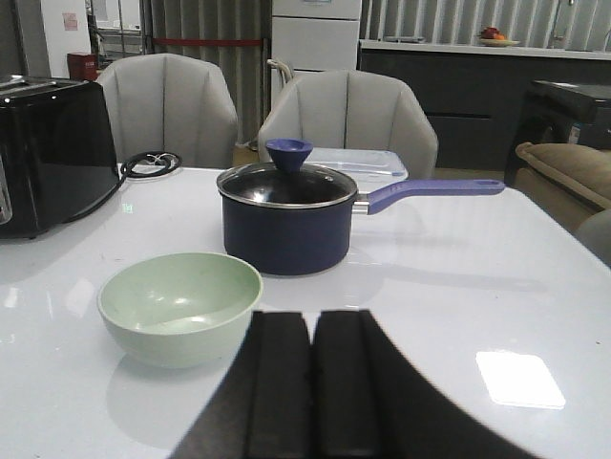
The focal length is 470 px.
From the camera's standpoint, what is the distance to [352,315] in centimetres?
11.3

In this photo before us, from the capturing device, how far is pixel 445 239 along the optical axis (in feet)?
2.186

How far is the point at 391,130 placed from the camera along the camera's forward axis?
4.602ft

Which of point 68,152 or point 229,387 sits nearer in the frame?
point 229,387

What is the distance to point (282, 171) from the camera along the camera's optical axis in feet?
1.895

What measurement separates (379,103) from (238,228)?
986 millimetres

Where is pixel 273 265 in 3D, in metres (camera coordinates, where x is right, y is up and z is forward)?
(-0.033, -0.054, 0.544)

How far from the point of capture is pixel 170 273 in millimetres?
488

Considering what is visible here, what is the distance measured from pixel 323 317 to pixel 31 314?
447 mm

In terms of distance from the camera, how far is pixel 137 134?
1593mm

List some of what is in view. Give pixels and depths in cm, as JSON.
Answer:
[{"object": "green bowl", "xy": [179, 304], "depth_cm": 49.0}]

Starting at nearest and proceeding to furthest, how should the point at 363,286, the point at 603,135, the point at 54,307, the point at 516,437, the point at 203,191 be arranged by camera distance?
the point at 516,437 → the point at 54,307 → the point at 363,286 → the point at 203,191 → the point at 603,135

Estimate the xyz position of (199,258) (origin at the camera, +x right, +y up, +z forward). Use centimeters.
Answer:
(-10.6, -4.1, 48.5)

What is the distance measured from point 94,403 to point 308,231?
0.264 metres

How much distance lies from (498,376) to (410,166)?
0.997 m

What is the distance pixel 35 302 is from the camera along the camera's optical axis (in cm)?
48.0

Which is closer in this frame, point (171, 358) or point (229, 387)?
point (229, 387)

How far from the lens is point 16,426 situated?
334 millimetres
